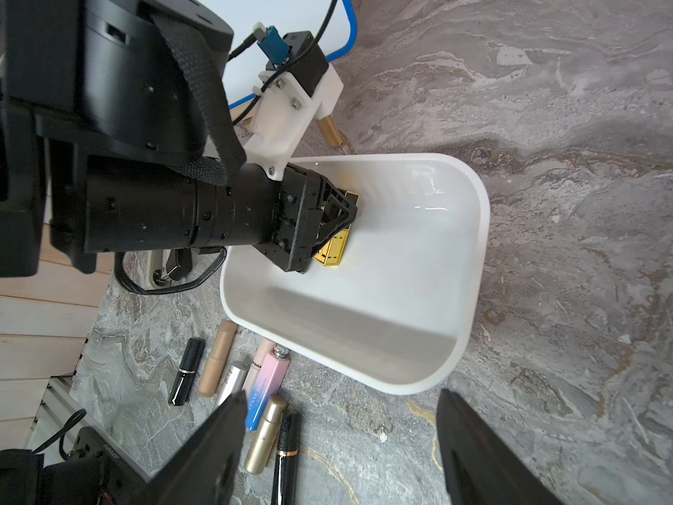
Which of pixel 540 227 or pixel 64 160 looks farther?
pixel 540 227

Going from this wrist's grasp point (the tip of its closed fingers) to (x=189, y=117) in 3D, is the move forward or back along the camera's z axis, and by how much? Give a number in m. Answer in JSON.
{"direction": "forward", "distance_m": 0.032}

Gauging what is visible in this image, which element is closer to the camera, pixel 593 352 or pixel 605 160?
pixel 593 352

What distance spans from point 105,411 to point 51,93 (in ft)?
1.753

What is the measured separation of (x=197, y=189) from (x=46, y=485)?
0.432 meters

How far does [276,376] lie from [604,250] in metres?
0.295

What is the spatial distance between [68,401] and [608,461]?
76.2 cm

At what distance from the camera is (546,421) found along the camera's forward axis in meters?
0.186

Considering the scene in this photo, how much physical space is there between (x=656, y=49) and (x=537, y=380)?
25.3 cm

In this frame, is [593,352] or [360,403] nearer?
[593,352]

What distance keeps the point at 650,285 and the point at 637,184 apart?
68 millimetres

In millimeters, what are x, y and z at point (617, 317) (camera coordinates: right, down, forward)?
(186, 40, 181)

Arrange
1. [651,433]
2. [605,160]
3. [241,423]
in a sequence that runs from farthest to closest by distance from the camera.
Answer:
1. [605,160]
2. [651,433]
3. [241,423]

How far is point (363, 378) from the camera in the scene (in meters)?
0.193

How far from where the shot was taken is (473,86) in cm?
28.2

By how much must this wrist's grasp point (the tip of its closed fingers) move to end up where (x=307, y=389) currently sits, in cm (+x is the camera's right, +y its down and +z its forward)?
(-3.2, 7.9, 19.1)

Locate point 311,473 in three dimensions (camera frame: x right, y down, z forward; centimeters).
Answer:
(-2.3, 18.8, 26.1)

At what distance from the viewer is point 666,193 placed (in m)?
0.185

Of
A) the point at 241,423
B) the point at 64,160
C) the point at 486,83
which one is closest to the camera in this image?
the point at 241,423

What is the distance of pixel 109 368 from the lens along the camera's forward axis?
49.4cm

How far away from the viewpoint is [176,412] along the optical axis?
1.242 ft

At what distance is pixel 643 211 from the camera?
18.8cm

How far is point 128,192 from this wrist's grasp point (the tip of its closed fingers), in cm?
13.1

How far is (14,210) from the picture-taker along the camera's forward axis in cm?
10.5

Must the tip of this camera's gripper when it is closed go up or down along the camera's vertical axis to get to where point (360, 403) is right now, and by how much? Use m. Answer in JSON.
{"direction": "down", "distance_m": 0.077}

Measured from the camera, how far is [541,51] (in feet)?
0.836

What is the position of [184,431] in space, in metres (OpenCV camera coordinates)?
(-0.190, 0.209, 0.361)
